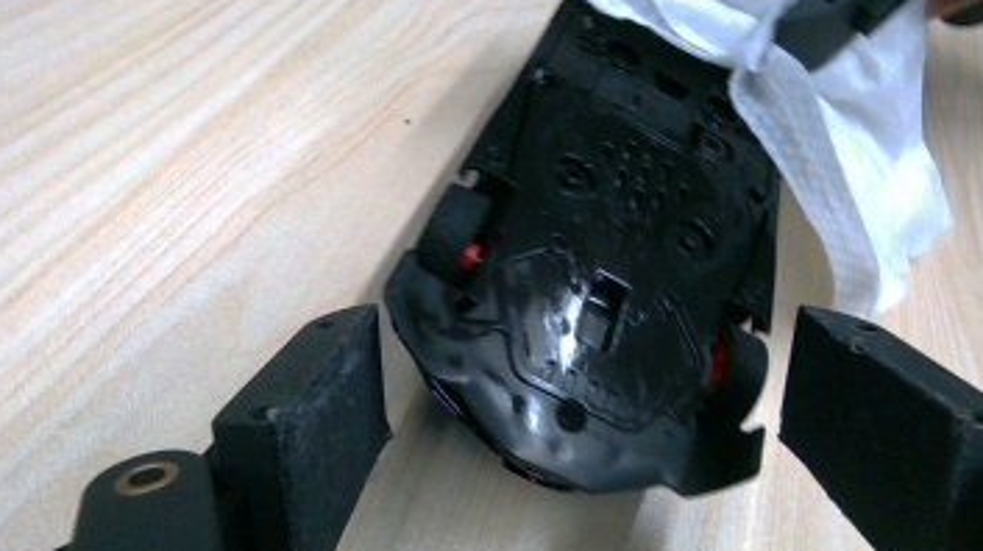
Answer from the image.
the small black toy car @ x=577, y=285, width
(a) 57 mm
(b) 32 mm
(a) 57 mm
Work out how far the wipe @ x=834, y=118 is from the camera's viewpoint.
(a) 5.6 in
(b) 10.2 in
(a) 5.6 in
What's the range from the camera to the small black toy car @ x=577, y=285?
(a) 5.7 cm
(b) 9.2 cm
(b) 9.2 cm
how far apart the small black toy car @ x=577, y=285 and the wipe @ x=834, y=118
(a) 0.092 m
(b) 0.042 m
(a) 0.092 m
